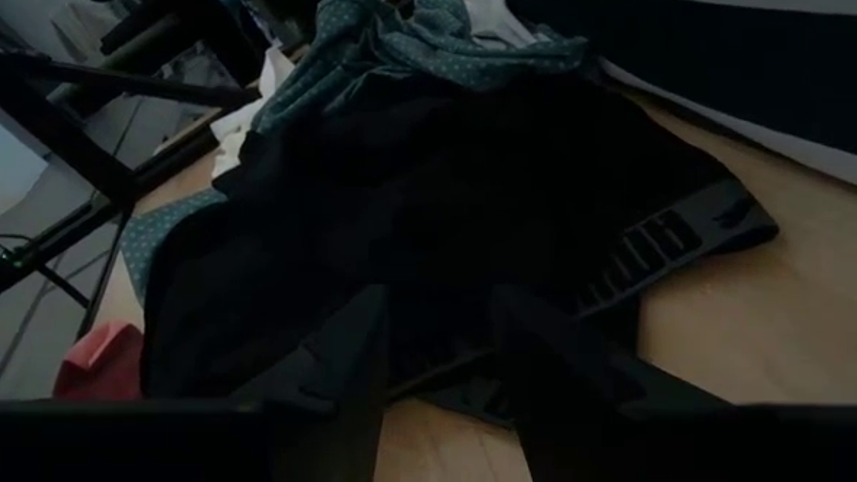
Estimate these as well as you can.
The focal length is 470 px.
Input: In this wrist-cam shot, is the teal garment seen at x=370, y=45 on the left or the right side of the fingers? Reply in plain English.
Output: The side of the gripper that the teal garment seen at x=370, y=45 is on is the left.
Input: how far forward along the approach axis is the black garment seen at x=444, y=192 relative to the finger tips
Reply in plain English.
Output: To be level with the black garment seen at x=444, y=192, the gripper must still advance 0.134 m.
Input: Would the gripper have to move left or right to meet the black garment seen at x=444, y=192? Reply in plain English.
Output: Horizontally, the black garment seen at x=444, y=192 is offset from the gripper to the right.
Input: How far vertically does the teal garment seen at x=370, y=45 sit from the gripper's forward line, in the gripper's own frame? Reply in plain English.
Output: The gripper's vertical error to the teal garment seen at x=370, y=45, expressed in its own frame, is 0.056 m up.
Input: Tell me whether the jaws would still fall short of the teal garment seen at x=370, y=45 once pushed 0.2 m along their axis. Write 1 for yes and 0 for no.
Output: 1
